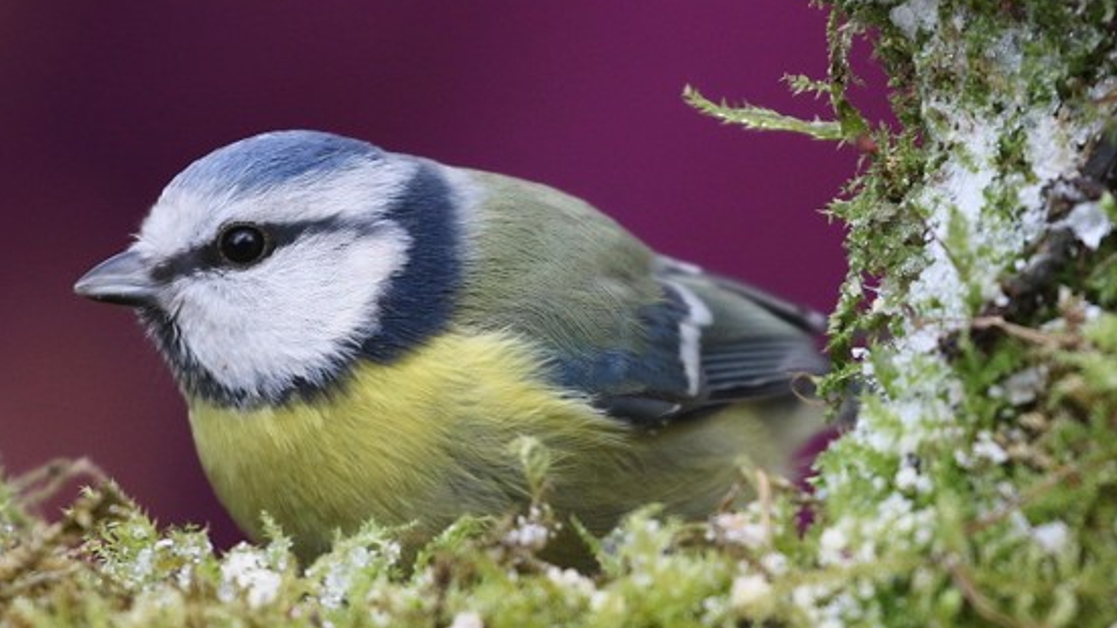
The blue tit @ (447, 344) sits 226 mm from the camera.
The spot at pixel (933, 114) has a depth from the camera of 184 mm.
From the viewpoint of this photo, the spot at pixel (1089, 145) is 169 mm away.
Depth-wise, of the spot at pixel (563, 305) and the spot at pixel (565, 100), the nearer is the spot at pixel (563, 305).
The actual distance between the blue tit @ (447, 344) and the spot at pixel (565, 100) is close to 115 mm.
